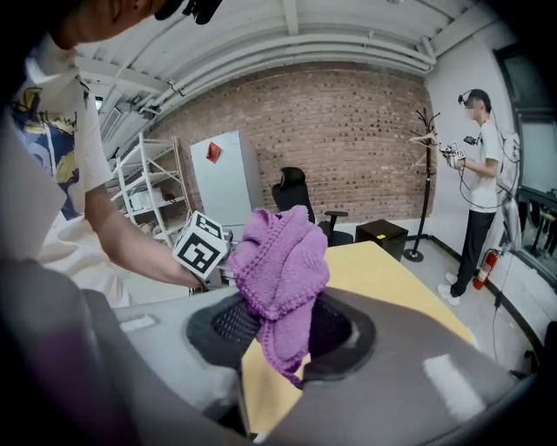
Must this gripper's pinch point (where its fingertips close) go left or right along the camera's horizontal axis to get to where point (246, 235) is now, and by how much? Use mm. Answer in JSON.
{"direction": "left", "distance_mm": 19}

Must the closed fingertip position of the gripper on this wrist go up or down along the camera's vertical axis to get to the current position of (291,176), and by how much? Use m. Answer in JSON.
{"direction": "up", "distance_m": 0.446}

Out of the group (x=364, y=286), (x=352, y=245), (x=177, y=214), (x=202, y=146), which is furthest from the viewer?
(x=177, y=214)

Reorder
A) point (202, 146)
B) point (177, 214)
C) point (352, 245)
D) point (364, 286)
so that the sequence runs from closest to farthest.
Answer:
1. point (364, 286)
2. point (352, 245)
3. point (202, 146)
4. point (177, 214)

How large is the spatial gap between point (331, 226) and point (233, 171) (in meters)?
1.098

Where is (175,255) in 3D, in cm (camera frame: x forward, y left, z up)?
(16.1, 15.9, -5.1)

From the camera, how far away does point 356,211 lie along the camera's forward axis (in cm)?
161.1

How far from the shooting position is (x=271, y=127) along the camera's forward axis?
138.4 cm

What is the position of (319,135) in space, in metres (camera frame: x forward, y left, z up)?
(1.344, -0.442, 1.006)

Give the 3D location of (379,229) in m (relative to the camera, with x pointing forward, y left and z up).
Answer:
(1.146, -0.989, -0.082)

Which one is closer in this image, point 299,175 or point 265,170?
point 299,175

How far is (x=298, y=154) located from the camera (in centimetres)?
146.9

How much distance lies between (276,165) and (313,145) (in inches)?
20.16

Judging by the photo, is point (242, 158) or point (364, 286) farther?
point (242, 158)

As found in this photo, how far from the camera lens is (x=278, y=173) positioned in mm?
1591

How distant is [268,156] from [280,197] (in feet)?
2.452

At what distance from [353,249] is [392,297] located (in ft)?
0.965

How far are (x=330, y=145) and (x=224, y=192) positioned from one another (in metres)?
1.292

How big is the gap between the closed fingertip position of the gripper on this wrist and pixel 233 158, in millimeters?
1150

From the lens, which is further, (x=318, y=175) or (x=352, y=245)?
(x=318, y=175)

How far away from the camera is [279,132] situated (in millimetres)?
1398

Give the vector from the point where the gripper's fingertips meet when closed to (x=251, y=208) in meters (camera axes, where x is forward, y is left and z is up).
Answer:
(1.093, 0.273, 0.172)

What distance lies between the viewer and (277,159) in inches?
60.17

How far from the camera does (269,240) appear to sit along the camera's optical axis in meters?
0.089

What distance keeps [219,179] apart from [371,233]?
1.490 metres

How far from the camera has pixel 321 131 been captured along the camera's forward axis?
1324 millimetres

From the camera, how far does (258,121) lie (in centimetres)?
137.1
